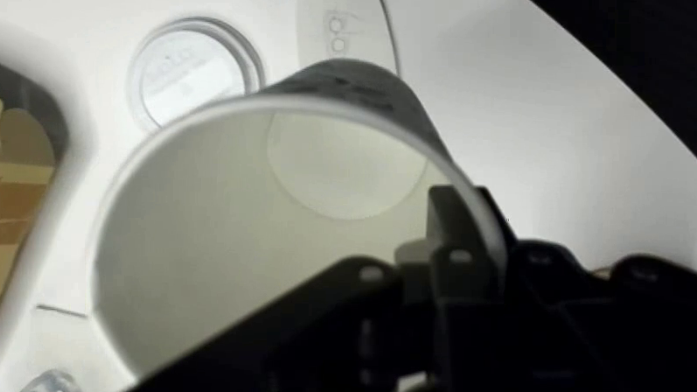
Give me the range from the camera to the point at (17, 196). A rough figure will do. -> Approx. 41 centimeters.
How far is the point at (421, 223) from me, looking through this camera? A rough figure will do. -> Approx. 24 centimeters.
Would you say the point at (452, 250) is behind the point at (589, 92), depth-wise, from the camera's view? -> No.
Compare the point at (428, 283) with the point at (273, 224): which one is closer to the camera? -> The point at (428, 283).
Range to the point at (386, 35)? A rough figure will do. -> Approx. 40 centimeters.
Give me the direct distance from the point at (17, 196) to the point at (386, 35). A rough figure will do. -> Approx. 26 centimeters.
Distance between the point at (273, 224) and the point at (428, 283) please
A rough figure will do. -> Approx. 11 centimeters.
